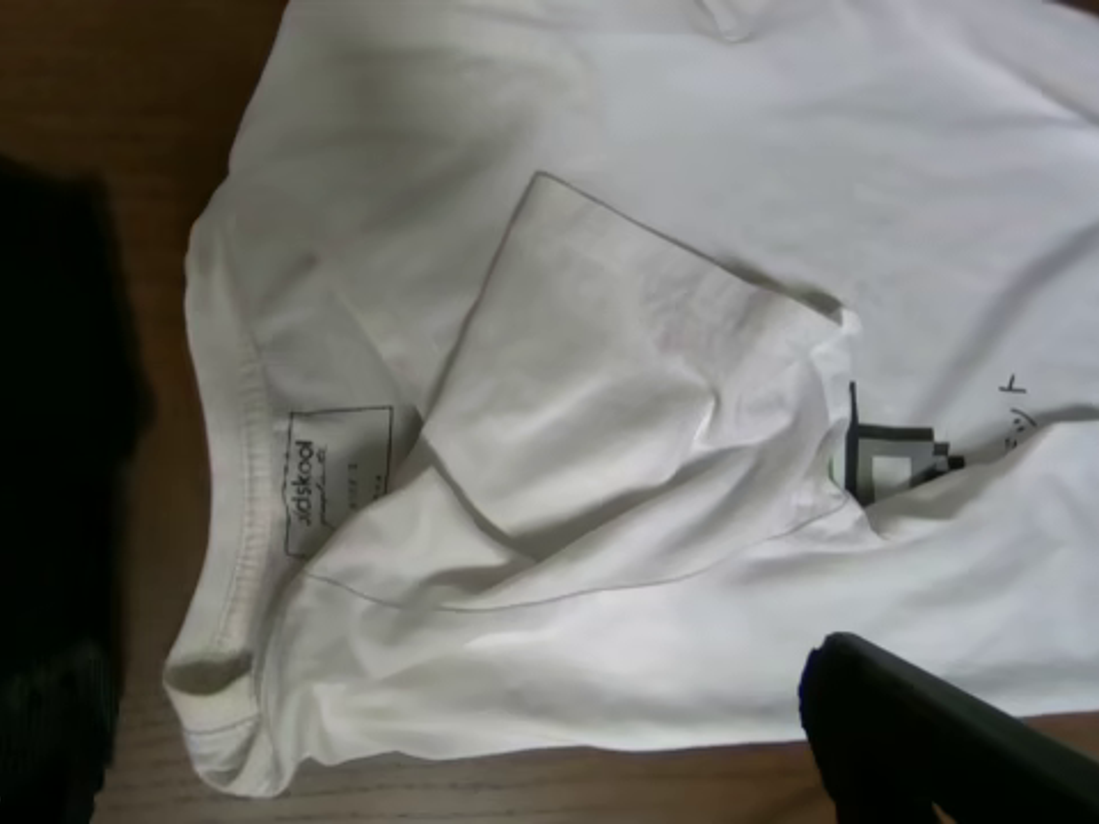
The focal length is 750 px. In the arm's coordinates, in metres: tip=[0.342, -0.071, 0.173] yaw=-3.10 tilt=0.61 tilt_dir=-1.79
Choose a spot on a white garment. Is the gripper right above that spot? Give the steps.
White garment: at (910, 156)
Going straight down, the gripper lands at: (368, 567)
Gap right in the picture ≈ 0.236 m
Gap up in the picture ≈ 0.178 m
Picture right, in the arm's axes = (cos(yaw), sin(yaw)) = (cos(-3.10), sin(-3.10)) = (-0.999, -0.042)
Picture up, in the arm's axes = (-sin(yaw), cos(yaw)) = (0.042, -0.999)
Move = gap right × picture right + gap up × picture up = 0.236 × (-0.999, -0.042) + 0.178 × (0.042, -0.999) = (-0.228, -0.188) m
Target = tip + move = (0.342, -0.071) + (-0.228, -0.188) = (0.114, -0.259) m
Length of the move = √((-0.228)² + (-0.188)²) = 0.296 m
Lined up (within 0.02 m)? 0.296 ≥ 0.02, so no
